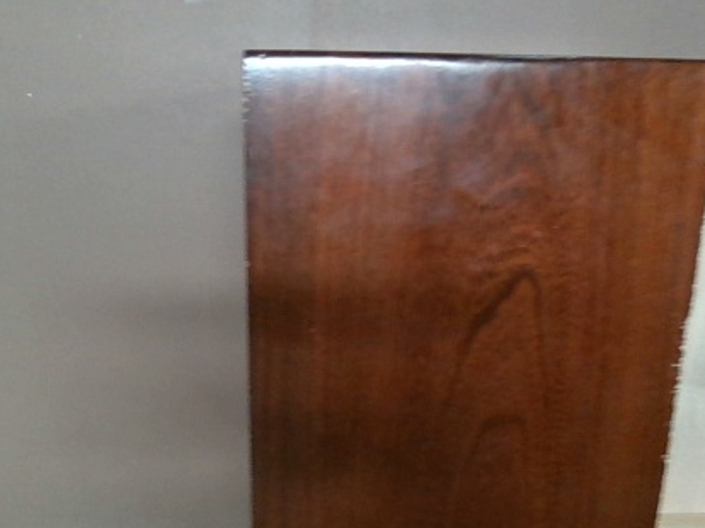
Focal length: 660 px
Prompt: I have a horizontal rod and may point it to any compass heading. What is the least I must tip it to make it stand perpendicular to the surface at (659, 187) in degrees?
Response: 90

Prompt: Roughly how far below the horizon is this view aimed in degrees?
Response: 79

